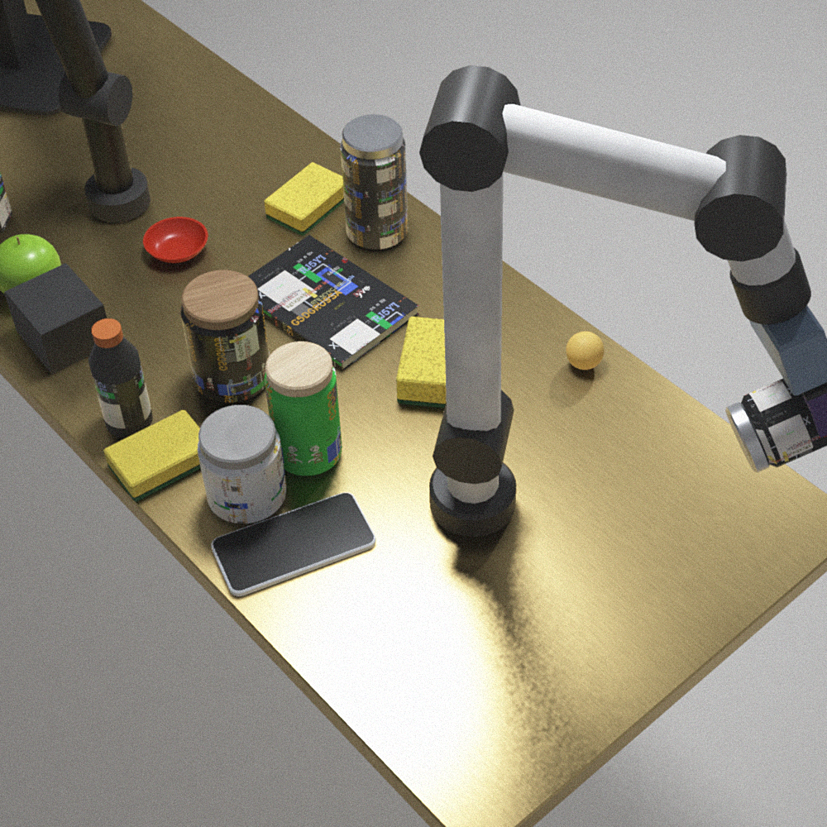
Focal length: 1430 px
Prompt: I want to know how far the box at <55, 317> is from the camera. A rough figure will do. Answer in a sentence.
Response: The depth is 1.6 m.

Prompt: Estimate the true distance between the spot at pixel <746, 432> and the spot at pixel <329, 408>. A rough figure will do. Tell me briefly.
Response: Roughly 0.4 m.

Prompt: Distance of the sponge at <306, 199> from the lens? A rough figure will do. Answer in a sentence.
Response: That's 1.8 m.

